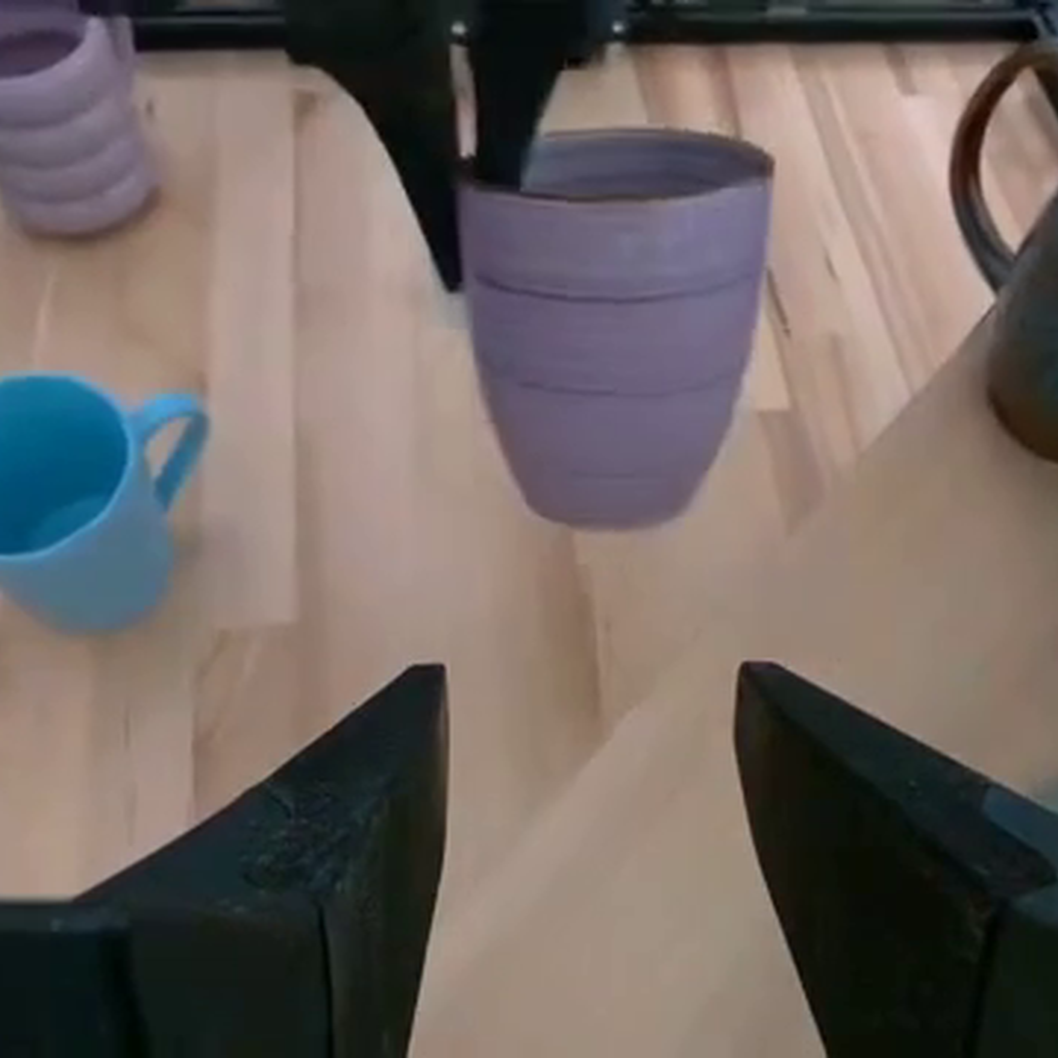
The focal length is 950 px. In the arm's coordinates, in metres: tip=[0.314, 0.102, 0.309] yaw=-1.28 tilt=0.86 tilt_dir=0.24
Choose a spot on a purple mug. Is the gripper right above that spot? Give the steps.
Purple mug: pixel (615, 318)
Spot straight below the gripper: (517, 902)
Offset right in the image ≈ 0.020 m
Offset up in the image ≈ 0.127 m
Image right, in the arm's axes = (cos(yaw), sin(yaw)) = (cos(-1.28), sin(-1.28)) = (0.287, -0.958)
Image up, in the arm's axes = (-sin(yaw), cos(yaw)) = (0.958, 0.287)
Move = offset right × image right + offset up × image up = 0.020 × (0.287, -0.958) + 0.127 × (0.958, 0.287) = (0.127, 0.017) m
Target = tip + move = (0.314, 0.102) + (0.127, 0.017) = (0.441, 0.119) m
Length of the move = √(0.127² + 0.017²) = 0.128 m
Lined up (within 0.02 m)? 0.128 ≥ 0.02, so no
